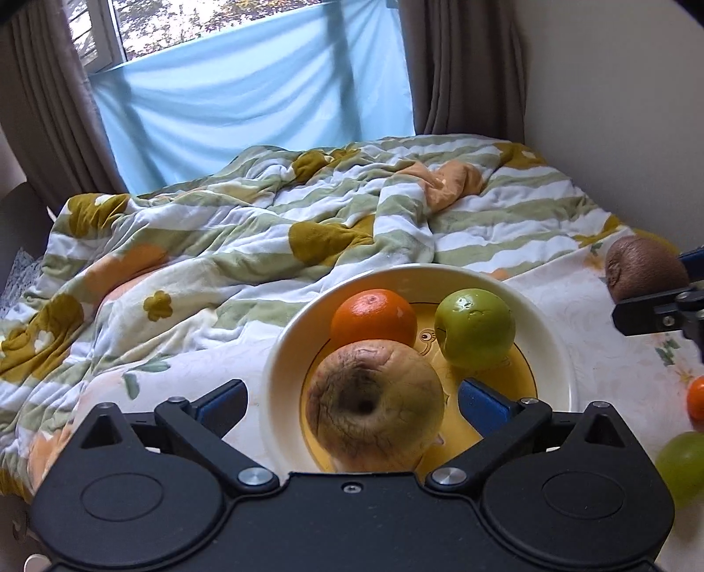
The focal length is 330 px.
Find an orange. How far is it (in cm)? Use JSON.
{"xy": [375, 314], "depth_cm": 20.1}
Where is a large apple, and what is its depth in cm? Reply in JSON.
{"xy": [475, 324], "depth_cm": 18.1}
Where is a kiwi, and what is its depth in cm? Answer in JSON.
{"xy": [627, 273], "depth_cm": 11.8}
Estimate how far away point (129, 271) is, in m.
0.642
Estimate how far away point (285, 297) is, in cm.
56.8
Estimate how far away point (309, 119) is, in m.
1.164
